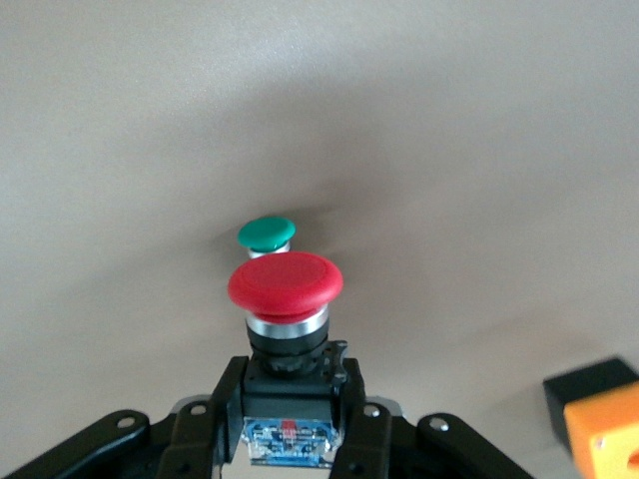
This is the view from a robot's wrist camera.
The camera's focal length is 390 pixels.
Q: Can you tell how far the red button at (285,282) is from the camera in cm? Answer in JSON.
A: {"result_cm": 12.7}
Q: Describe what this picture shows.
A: A red mushroom-shaped button and a smaller green button sit near a pale surface, with black gripper parts at the bottom and an orange and black object at the lower right.
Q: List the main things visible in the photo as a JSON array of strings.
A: ["red button", "green button", "black gripper", "clear blue part", "orange and black object", "pale surface"]
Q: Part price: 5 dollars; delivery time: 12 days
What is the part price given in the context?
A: The part price is 5 dollars.
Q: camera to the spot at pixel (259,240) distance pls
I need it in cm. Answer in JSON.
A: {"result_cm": 24.7}
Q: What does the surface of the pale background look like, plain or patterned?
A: It is plain, with no printed pattern, and has soft shadows across it.
